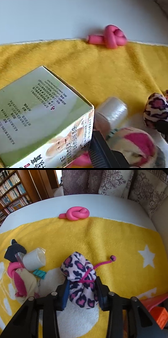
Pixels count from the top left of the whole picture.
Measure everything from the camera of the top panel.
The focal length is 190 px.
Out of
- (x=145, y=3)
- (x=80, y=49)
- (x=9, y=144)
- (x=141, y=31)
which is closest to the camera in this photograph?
(x=9, y=144)

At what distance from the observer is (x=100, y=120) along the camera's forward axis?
0.229m

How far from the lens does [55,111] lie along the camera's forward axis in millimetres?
91

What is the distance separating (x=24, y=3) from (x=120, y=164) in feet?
1.113

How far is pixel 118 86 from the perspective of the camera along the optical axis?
1.015ft

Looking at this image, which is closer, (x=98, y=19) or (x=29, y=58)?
(x=29, y=58)

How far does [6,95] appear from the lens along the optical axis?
0.095 metres

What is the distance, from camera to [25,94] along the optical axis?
97mm

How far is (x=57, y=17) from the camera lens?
13.41 inches

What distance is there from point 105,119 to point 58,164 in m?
0.136

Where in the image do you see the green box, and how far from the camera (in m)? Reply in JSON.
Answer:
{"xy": [34, 123], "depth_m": 0.086}

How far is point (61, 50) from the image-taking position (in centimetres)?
30.0

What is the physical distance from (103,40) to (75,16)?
0.084 metres

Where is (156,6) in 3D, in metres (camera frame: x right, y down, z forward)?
(0.238, -0.235, 0.529)

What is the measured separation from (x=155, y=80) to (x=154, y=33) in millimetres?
149

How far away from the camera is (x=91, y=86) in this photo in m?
0.287

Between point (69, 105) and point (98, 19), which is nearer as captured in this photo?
point (69, 105)

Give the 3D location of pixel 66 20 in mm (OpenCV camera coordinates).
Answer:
(-29, -120, 345)
